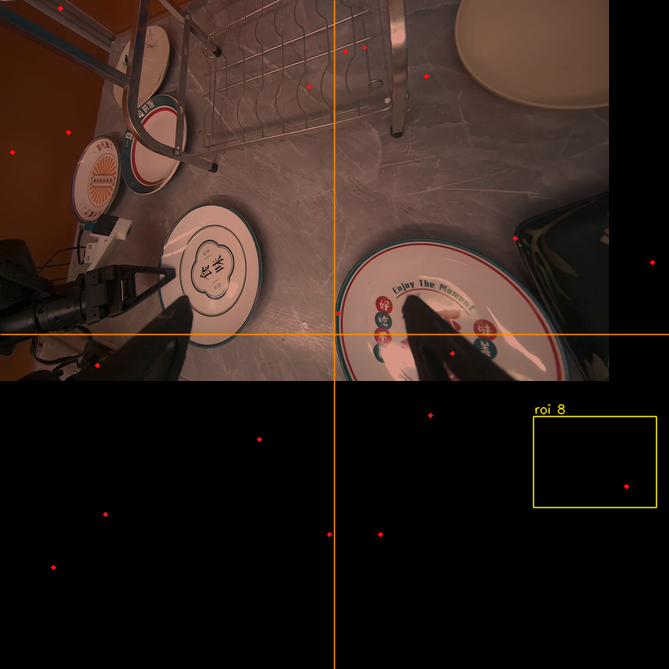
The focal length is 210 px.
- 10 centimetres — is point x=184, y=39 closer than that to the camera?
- no
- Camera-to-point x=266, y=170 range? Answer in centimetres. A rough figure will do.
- Around 35 centimetres.
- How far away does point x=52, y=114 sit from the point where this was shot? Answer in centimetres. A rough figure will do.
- Its depth is about 56 centimetres.
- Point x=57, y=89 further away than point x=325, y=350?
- yes
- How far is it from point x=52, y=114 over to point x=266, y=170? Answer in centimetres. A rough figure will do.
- roughly 65 centimetres
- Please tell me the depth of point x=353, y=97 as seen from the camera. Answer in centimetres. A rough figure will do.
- Close to 31 centimetres.
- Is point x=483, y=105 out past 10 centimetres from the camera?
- yes
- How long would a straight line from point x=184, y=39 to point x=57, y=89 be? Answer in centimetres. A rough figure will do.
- They're about 50 centimetres apart.
